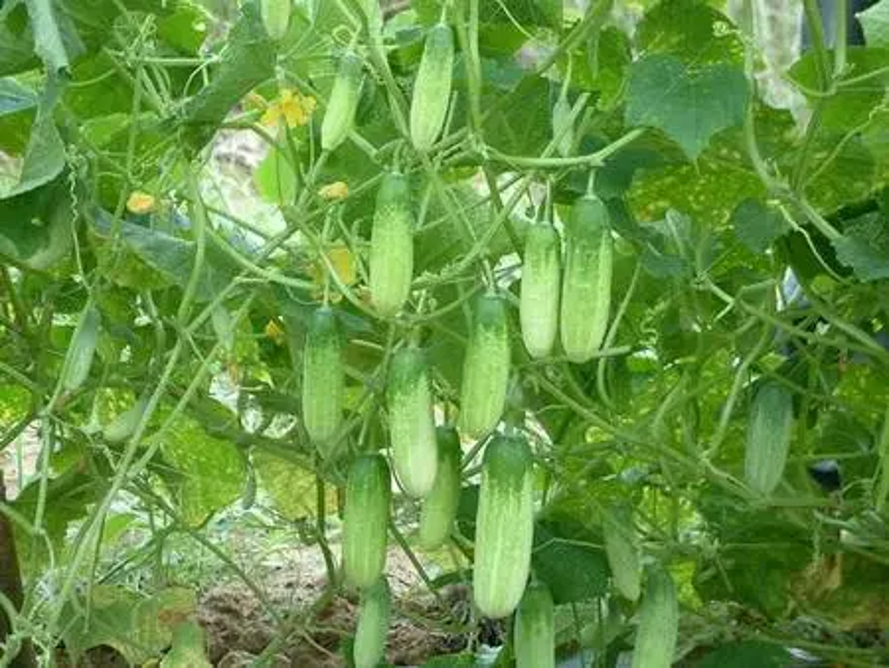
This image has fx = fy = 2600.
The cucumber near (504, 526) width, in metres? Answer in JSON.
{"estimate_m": 0.04}
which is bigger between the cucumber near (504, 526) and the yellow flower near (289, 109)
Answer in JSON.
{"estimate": "cucumber"}
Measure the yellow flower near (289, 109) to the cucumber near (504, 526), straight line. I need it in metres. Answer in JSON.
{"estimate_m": 0.52}
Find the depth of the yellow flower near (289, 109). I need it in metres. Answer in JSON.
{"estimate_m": 2.26}
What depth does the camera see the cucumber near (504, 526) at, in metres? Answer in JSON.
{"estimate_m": 1.91}
